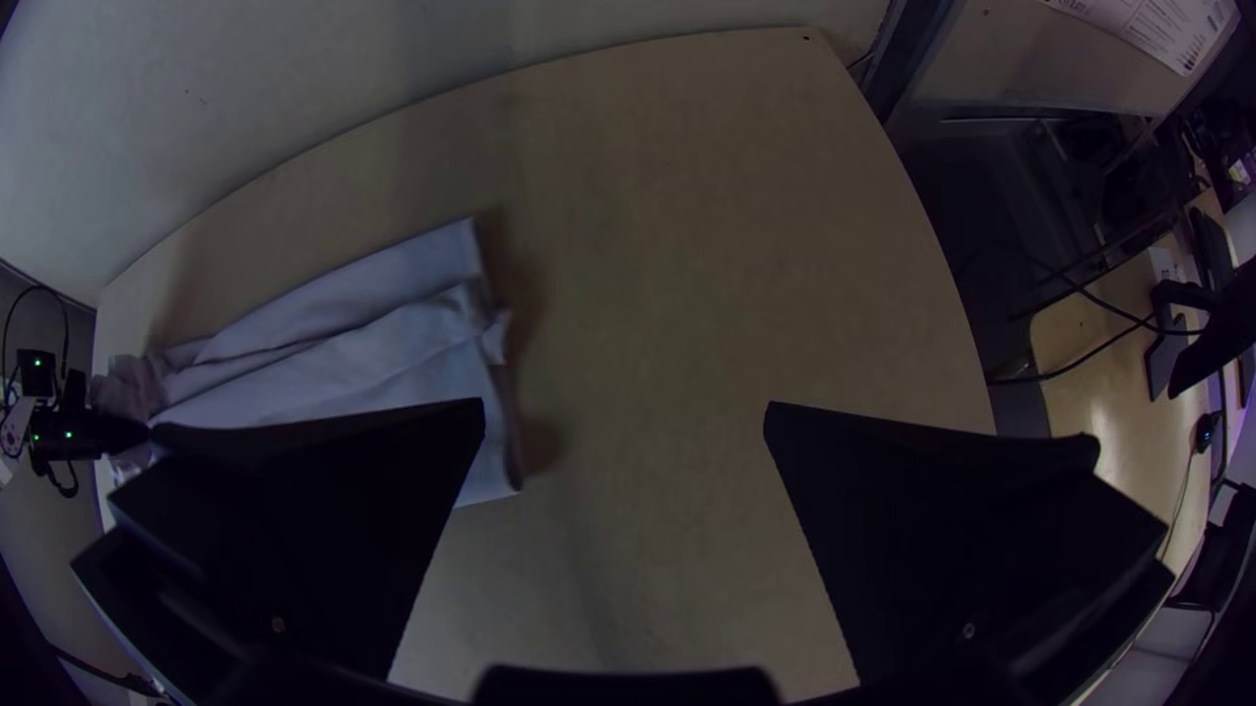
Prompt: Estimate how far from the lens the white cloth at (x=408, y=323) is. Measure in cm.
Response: around 29.9 cm

